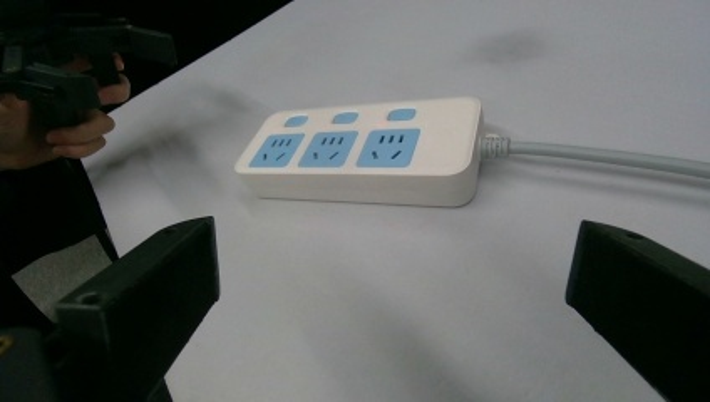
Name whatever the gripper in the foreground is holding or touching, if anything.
Nothing; its jaws are empty.

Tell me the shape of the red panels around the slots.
They're blue, and roughly square.

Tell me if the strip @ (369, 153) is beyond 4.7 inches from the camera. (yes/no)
Yes.

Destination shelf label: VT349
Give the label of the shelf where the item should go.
The item should go to shelf VT349.

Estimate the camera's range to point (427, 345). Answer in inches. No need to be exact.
Around 7 inches.

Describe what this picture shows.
A white power strip with three blue socket panels and a pale cord lies on a light surface, between two dark gripper jaws, with a hand holding a dark device at the upper left.

